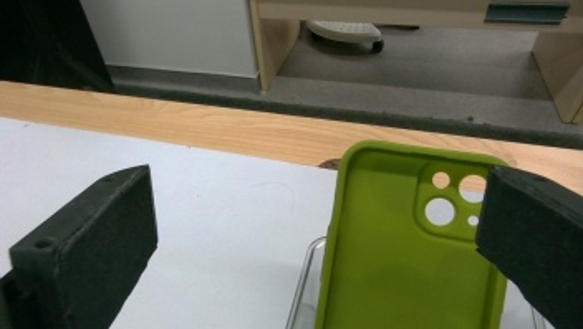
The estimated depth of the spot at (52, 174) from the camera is 34 centimeters.
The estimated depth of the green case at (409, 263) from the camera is 17 centimeters.
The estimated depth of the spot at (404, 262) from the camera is 17 centimeters.
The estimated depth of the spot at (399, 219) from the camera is 17 centimeters.
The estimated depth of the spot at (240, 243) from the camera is 27 centimeters.
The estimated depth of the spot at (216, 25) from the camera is 139 centimeters.
